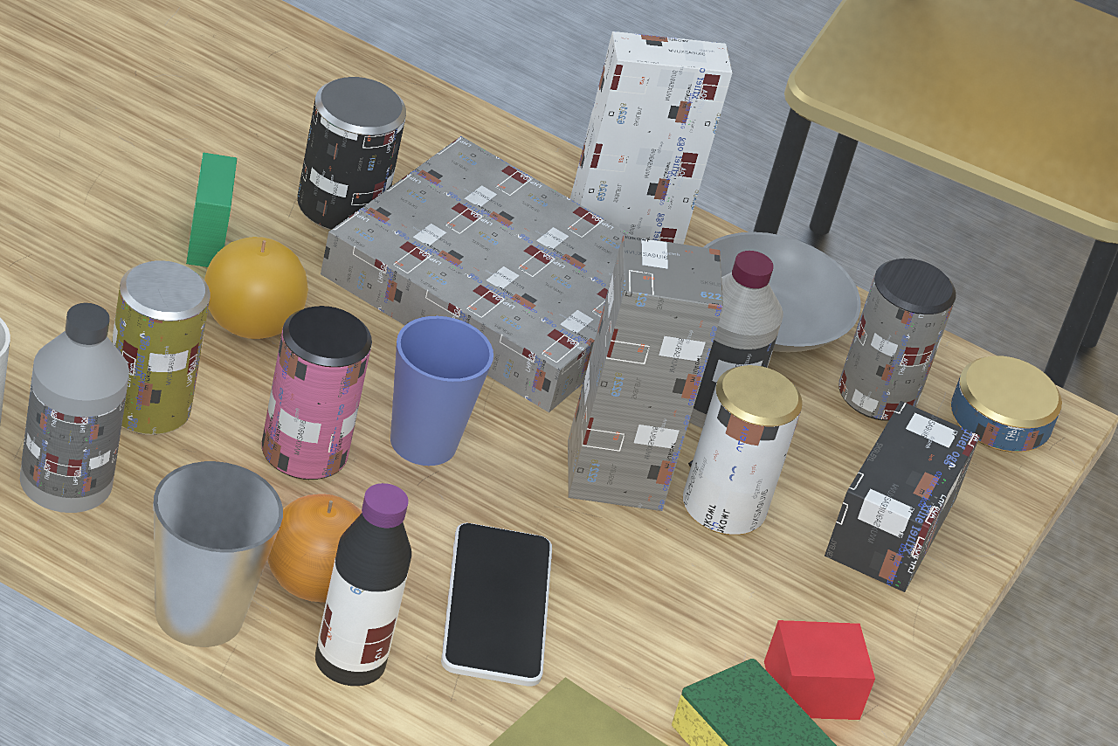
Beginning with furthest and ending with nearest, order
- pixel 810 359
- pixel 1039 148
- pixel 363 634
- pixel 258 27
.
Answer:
1. pixel 1039 148
2. pixel 258 27
3. pixel 810 359
4. pixel 363 634

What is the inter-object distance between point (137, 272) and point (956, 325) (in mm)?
2011

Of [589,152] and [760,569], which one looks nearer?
[760,569]

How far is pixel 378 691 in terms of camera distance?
2.298m

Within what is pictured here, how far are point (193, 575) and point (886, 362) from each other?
2.075ft

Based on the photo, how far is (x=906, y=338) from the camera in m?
2.565

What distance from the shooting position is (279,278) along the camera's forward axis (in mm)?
2507

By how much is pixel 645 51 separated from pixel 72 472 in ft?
1.948

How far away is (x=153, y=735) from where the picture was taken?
11.284 ft

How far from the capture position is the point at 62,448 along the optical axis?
2.328 m

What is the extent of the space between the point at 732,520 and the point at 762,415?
103 millimetres

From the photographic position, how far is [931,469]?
2485 millimetres

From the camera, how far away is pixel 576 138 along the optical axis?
172.14 inches

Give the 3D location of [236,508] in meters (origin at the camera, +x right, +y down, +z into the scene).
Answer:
(-0.227, 0.095, 2.299)

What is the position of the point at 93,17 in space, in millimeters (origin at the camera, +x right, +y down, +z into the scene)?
(-401, -306, 2824)

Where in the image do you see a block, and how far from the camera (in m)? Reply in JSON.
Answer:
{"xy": [822, 667], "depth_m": 2.339}

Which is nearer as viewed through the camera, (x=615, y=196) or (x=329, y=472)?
(x=329, y=472)

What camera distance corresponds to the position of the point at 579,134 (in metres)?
4.380
